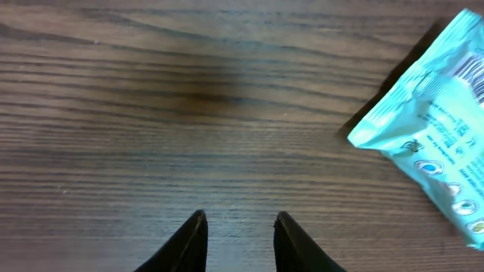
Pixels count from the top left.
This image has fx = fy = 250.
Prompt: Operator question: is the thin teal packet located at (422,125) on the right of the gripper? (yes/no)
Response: yes

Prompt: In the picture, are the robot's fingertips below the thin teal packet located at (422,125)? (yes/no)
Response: Yes.

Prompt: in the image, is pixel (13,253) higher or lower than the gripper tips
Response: In the image, pixel (13,253) appears lower than the gripper tips.

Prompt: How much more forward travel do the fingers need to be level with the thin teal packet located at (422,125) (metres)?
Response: Moving straight along its axis, the tool tip reaches the level of the thin teal packet located at (422,125) after 0.053 m.

